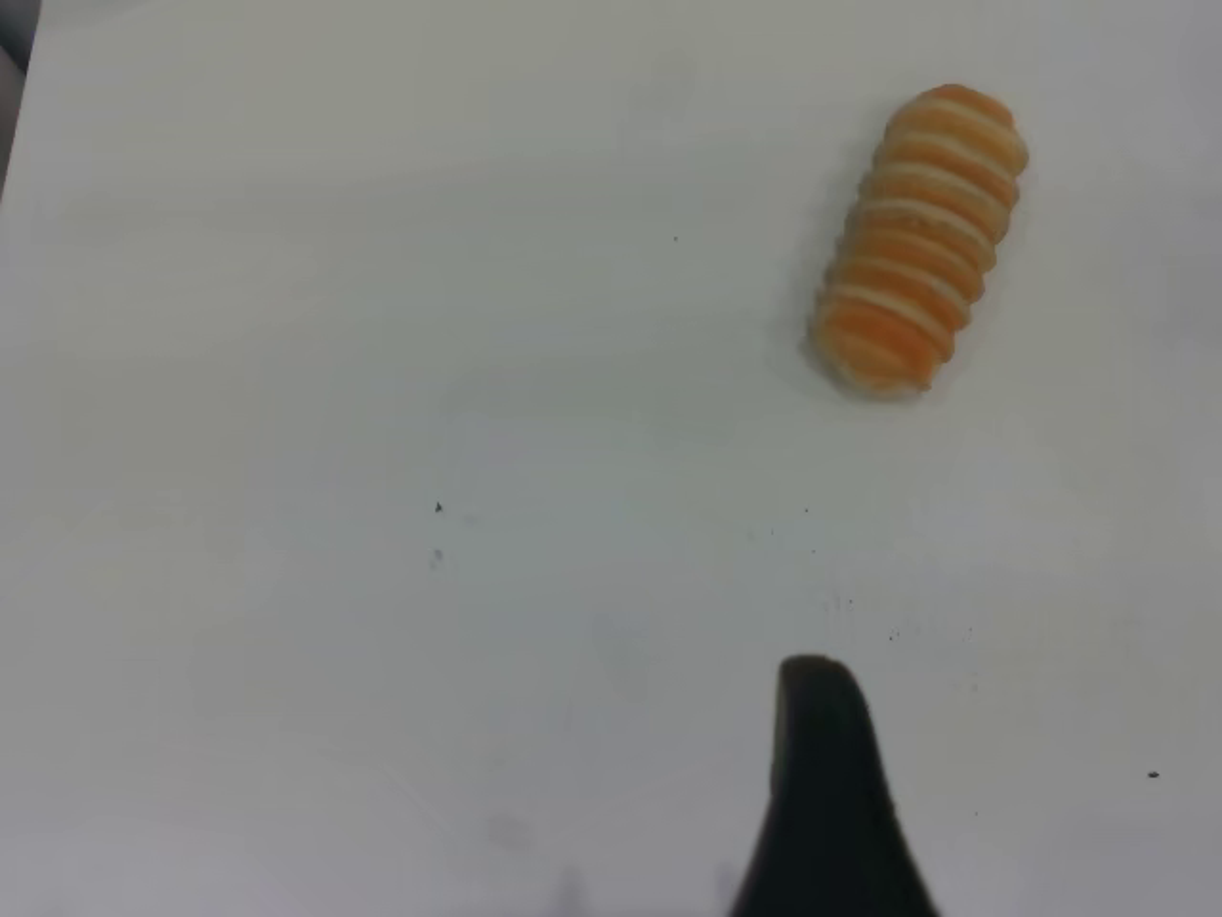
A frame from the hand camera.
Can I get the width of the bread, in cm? Around 6.1 centimeters, I'd say.
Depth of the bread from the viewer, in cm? Depth: 48.5 centimeters.
